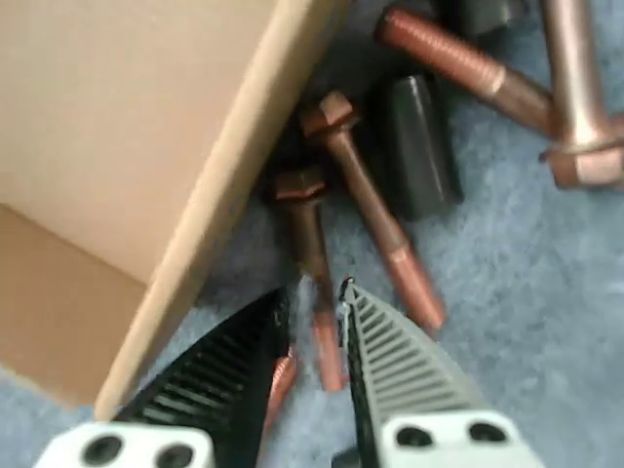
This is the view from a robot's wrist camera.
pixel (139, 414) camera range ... 82 millimetres
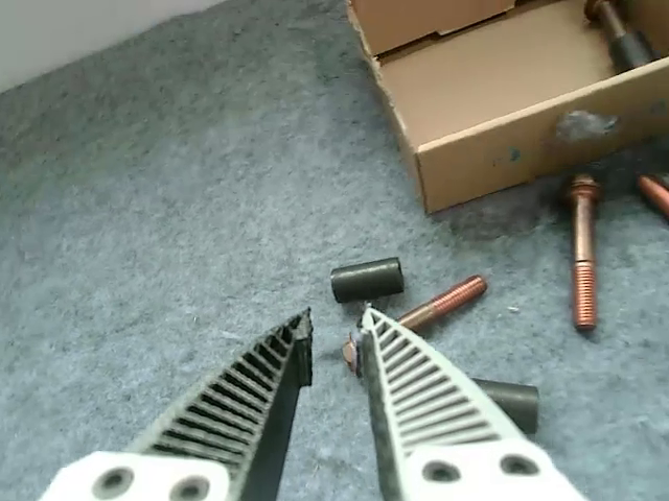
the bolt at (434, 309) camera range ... 220 millimetres
